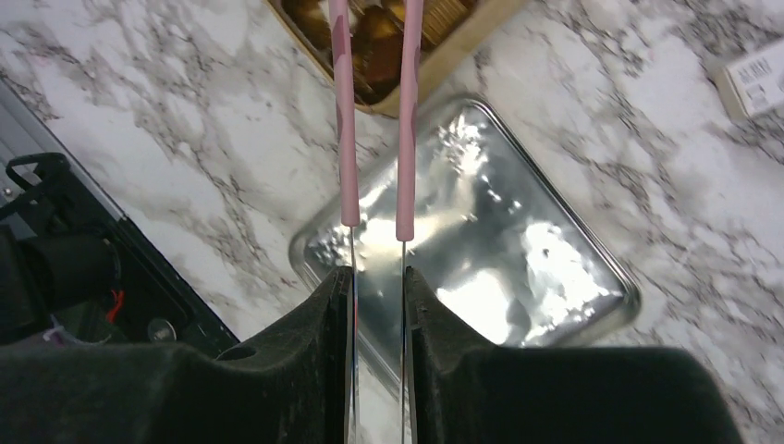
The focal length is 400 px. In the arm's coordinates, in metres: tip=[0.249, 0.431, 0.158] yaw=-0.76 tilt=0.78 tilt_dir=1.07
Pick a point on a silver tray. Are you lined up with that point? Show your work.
Silver tray: pixel (513, 261)
Spot straight below the gripper: (436, 226)
Offset right in the image: about 0.053 m
Offset up in the image: about -0.023 m
Image right, in the arm's axes = (cos(yaw), sin(yaw)) = (cos(-0.76), sin(-0.76)) = (0.725, -0.689)
Image up, in the arm's axes = (-sin(yaw), cos(yaw)) = (0.689, 0.725)
Move = offset right * image right + offset up * image up = 0.053 * (0.725, -0.689) + (-0.023) * (0.689, 0.725) = (0.023, -0.053) m
Goal = tip + move = (0.249, 0.431) + (0.023, -0.053) = (0.272, 0.378) m
Distance to move = sqrt(0.023^2 + (-0.053)^2) = 0.058 m
Lined up (within 0.02 m)? 0.058 >= 0.02, so no
